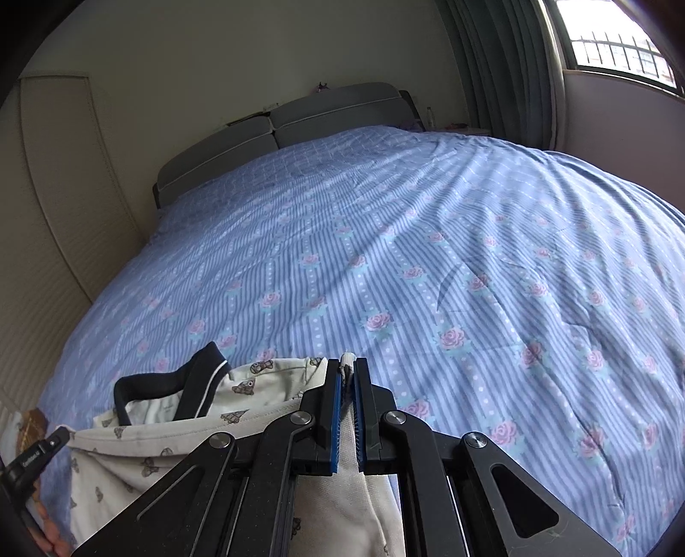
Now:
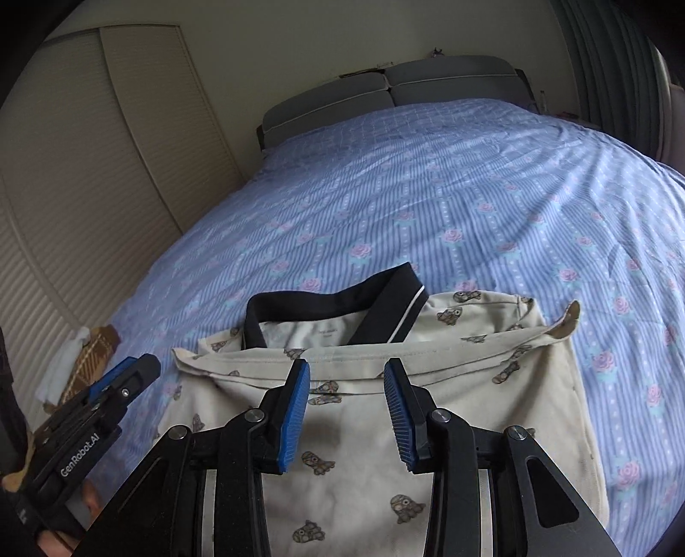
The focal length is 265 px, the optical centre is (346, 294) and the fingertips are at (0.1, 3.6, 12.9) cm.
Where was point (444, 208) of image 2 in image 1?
[269, 270]
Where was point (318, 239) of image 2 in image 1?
[171, 317]
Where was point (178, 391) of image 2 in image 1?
[76, 464]
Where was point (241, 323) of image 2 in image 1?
[115, 404]
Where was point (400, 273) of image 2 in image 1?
[204, 353]
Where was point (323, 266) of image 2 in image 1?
[170, 346]
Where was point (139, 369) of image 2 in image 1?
[43, 448]
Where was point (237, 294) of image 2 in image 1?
[116, 375]
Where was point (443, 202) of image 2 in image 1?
[270, 263]
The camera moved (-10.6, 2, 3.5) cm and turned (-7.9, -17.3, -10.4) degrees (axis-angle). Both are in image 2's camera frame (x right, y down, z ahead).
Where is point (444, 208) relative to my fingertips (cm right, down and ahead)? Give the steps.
Same point in image 1: (269, 270)
Lens distortion: too large to triangulate
Estimated depth ≈ 29.5 cm
Right of the camera ≈ 12.0 cm
Down from the camera ≈ -10.5 cm
Offset = (right, down, depth) - fingertips = (12.0, -10.5, 29.5) - (0.1, 3.6, 12.9) = (11.9, -14.1, 16.6) cm
Between the fingers? no
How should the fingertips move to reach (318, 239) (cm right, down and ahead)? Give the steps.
Same point in image 1: (171, 317)
Lens distortion: too large to triangulate
Estimated depth ≈ 33.5 cm
Right of the camera ≈ -3.6 cm
Down from the camera ≈ -7.1 cm
Offset = (right, down, depth) - fingertips = (-3.6, -7.1, 33.5) - (0.1, 3.6, 12.9) = (-3.7, -10.7, 20.6) cm
Between the fingers? no
